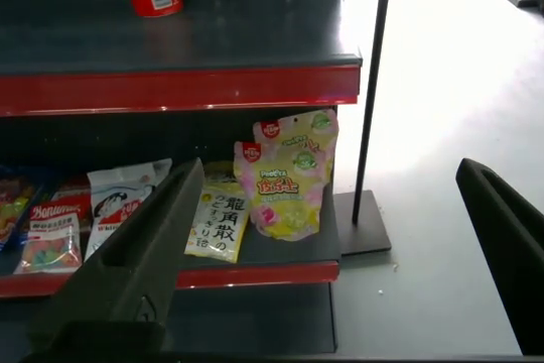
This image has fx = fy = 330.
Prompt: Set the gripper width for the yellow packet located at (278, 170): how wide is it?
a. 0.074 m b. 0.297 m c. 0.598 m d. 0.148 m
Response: d. 0.148 m

